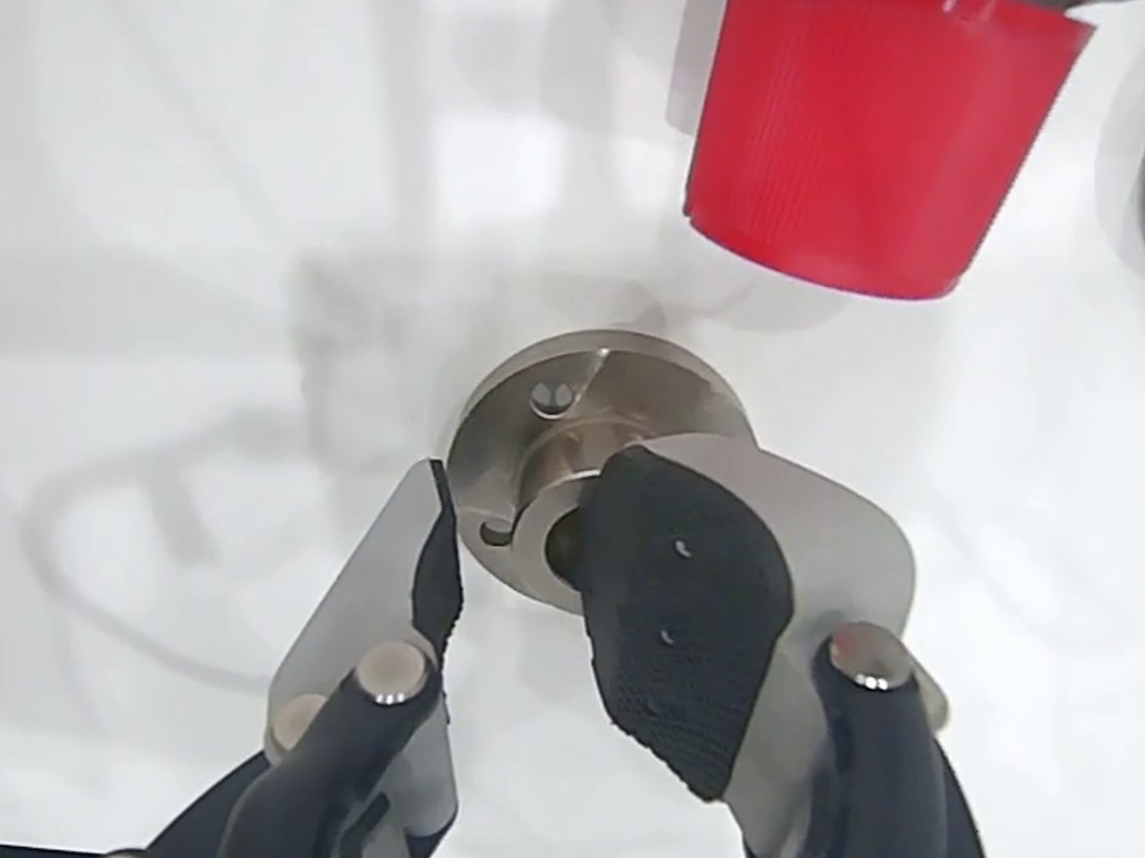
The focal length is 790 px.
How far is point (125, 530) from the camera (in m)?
0.167
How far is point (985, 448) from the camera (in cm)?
14.4
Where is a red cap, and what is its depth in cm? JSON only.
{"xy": [875, 122], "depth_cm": 7.1}
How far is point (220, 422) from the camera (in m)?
0.152
